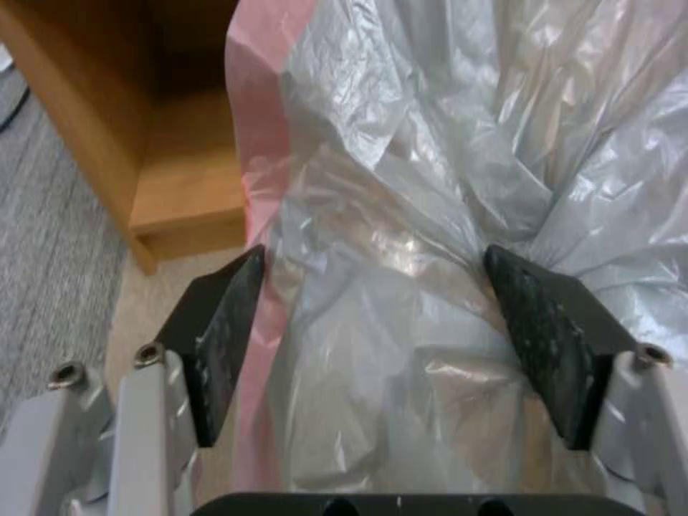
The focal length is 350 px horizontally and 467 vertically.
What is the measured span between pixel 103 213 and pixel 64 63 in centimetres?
22.7

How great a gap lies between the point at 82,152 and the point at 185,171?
0.12m

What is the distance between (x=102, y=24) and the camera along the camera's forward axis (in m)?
0.39

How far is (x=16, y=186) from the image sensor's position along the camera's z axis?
535mm

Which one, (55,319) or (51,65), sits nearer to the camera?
(51,65)

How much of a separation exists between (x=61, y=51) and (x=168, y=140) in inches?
6.19

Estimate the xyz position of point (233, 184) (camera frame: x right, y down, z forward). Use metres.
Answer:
(-0.136, -0.068, 0.429)

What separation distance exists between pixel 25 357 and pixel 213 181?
0.27 m

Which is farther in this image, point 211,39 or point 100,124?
point 211,39

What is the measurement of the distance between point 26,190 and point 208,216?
0.35 meters

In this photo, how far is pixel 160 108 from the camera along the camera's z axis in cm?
50.2

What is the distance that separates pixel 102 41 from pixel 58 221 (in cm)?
23.4

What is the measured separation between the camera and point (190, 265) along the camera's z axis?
0.46 meters

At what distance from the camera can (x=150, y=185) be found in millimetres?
432

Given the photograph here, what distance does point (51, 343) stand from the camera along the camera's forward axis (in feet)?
1.35

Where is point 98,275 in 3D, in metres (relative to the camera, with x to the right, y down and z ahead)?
(-0.324, 0.017, 0.456)

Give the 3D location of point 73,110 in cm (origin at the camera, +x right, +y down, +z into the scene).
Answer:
(-25.4, -10.4, 32.3)

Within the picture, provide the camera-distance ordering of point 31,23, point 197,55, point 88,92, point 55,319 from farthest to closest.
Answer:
point 197,55
point 55,319
point 88,92
point 31,23

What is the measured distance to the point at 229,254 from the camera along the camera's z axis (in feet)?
1.52

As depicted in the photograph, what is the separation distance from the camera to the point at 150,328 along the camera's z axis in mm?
417

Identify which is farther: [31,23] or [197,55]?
[197,55]

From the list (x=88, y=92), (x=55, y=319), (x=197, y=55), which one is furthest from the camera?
(x=197, y=55)

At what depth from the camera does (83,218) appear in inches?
19.80
